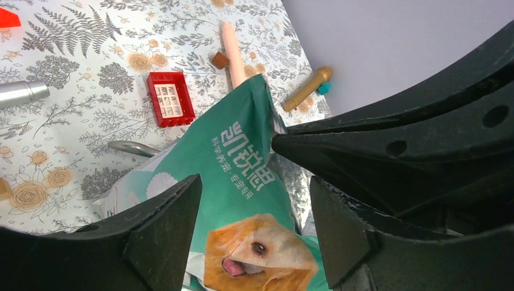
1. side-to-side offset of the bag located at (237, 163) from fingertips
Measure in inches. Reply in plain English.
Compared with the fingertips, the bag located at (237, 163) sits off to the side by 0.5 in left.
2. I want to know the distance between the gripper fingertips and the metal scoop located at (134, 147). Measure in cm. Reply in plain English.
The distance from the fingertips to the metal scoop located at (134, 147) is 32.6 cm.
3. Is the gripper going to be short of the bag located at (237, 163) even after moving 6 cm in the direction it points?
no
